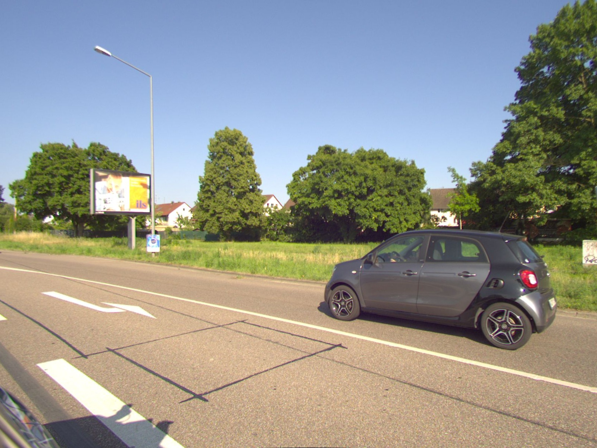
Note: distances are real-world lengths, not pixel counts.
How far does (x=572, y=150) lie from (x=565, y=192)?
384 cm

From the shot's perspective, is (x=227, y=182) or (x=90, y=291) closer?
(x=90, y=291)

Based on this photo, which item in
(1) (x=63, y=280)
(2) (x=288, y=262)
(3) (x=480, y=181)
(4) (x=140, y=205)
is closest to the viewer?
(1) (x=63, y=280)

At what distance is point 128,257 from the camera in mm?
20234

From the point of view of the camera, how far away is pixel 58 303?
8.04 metres

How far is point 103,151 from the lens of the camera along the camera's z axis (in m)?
59.8

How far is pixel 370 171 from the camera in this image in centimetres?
3621

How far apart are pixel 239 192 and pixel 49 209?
27642 millimetres

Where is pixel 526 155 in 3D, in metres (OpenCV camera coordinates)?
(19.63, -5.68, 31.37)

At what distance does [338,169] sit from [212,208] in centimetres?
1831

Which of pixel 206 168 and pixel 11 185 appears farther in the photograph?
pixel 11 185

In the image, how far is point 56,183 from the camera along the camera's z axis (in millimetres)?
54484

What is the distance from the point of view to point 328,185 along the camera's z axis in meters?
36.1

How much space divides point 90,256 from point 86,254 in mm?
602

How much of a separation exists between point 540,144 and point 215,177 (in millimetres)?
36056

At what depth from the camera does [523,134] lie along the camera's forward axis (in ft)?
102

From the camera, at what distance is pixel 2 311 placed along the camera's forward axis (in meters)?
7.15

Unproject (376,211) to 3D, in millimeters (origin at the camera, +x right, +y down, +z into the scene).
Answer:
(9223, -1435, 43478)

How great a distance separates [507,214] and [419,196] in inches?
331

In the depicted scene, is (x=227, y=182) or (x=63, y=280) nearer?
(x=63, y=280)

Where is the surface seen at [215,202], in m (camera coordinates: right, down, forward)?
(-10.31, -2.62, 46.82)

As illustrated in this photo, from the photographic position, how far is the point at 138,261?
1897 centimetres

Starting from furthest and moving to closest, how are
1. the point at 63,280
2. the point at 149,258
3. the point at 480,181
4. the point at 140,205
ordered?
the point at 480,181, the point at 140,205, the point at 149,258, the point at 63,280
